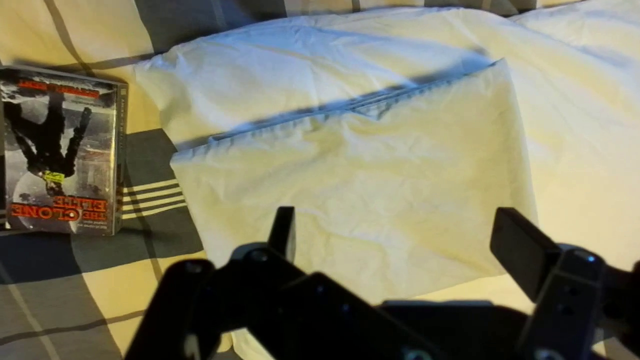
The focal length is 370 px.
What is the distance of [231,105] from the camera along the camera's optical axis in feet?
1.204

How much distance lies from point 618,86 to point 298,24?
1.204 feet

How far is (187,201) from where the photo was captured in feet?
1.228

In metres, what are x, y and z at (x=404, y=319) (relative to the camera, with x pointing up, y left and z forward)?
(-0.033, -0.020, 0.088)

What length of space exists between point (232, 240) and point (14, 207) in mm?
242

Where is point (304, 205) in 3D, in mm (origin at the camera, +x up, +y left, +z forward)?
(-25, 19, 384)

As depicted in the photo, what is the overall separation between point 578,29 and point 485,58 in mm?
131

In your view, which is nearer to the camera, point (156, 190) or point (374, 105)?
point (374, 105)

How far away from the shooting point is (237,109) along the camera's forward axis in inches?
14.51

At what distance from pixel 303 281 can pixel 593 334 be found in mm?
65

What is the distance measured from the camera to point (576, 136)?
41.3 cm

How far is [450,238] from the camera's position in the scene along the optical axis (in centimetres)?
42.1

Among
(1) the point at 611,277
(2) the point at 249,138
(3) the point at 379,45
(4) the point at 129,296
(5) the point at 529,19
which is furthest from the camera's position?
(4) the point at 129,296

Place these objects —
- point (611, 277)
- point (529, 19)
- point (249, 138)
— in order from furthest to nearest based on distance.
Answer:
point (529, 19)
point (249, 138)
point (611, 277)

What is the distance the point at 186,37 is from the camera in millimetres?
390

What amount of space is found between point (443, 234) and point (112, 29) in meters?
0.418

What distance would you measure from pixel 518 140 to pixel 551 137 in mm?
56

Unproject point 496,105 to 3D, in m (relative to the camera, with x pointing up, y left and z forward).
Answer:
(0.079, -0.179, 0.378)

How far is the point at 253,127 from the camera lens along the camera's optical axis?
0.374 metres

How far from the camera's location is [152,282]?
0.460 metres

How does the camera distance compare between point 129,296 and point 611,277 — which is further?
point 129,296

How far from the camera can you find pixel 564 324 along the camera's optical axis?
79 mm

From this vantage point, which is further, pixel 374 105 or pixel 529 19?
pixel 529 19
